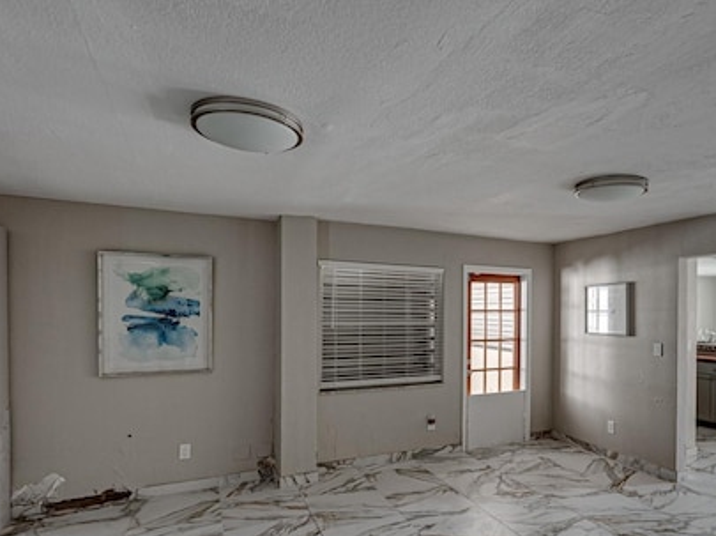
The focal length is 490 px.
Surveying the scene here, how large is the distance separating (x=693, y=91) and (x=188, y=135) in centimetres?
209

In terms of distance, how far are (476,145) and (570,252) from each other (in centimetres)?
343

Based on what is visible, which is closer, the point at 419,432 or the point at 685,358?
the point at 685,358

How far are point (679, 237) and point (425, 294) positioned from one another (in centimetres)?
235

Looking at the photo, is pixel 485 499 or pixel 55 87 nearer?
pixel 55 87

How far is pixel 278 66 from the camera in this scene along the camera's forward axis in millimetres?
1725

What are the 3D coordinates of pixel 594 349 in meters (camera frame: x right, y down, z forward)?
(2.51, 0.86, 4.84)

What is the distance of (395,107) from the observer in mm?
1997

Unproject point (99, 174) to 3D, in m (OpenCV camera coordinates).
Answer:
(-1.47, -0.52, 3.19)

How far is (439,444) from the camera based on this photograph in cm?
477

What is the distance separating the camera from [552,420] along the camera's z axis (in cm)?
535

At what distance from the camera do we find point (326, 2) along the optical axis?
1.38 metres

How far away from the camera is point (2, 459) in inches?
139

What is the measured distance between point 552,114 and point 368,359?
123 inches

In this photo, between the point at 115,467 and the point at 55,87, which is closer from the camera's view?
the point at 55,87

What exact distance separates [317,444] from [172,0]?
368 cm

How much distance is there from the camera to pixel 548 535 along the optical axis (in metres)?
2.93

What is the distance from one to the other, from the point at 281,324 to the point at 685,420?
3.62 metres

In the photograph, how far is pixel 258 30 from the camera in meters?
1.53

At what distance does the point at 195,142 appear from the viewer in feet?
8.33

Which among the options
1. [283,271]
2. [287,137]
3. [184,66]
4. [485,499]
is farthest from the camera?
[283,271]

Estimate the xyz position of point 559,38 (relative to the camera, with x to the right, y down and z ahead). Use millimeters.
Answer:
(593, -659, 1443)

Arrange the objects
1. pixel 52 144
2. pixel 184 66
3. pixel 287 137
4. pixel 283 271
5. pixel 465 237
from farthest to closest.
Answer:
pixel 465 237
pixel 283 271
pixel 52 144
pixel 287 137
pixel 184 66
